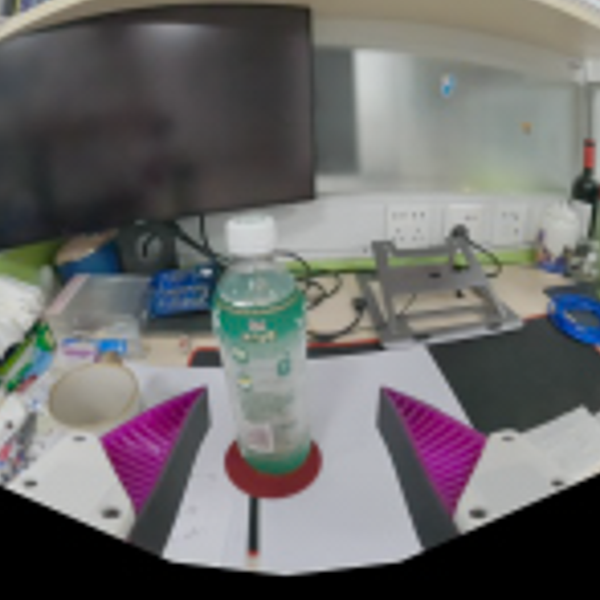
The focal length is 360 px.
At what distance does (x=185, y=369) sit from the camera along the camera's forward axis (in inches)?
16.66

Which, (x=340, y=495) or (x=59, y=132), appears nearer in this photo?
(x=340, y=495)

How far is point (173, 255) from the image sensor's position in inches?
23.09

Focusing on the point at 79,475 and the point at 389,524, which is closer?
the point at 79,475

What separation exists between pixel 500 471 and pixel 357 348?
379mm

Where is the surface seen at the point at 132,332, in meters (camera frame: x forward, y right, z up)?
(0.455, -0.229, -0.051)

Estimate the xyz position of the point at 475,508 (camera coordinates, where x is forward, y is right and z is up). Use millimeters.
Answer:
(69, 44, -54)

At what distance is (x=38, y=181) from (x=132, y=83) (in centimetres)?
19.7

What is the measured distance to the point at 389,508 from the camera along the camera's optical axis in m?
0.253

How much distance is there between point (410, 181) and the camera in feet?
2.035

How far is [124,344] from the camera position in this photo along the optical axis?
435 millimetres

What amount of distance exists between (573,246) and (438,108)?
384mm

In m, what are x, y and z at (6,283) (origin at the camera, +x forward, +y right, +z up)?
(0.396, -0.435, 0.006)

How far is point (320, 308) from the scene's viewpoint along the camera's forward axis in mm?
564

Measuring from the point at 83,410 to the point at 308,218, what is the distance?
469 mm

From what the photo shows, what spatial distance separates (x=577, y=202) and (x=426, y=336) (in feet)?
1.619

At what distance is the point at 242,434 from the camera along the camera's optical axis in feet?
0.858

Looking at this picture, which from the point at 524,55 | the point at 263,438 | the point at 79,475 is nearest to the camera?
the point at 79,475

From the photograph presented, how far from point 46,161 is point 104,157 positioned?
91 millimetres

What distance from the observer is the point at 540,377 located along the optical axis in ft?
1.184

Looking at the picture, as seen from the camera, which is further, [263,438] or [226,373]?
[263,438]

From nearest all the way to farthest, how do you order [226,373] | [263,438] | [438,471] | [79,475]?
[79,475] → [438,471] → [226,373] → [263,438]

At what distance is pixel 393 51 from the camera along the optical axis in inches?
19.50
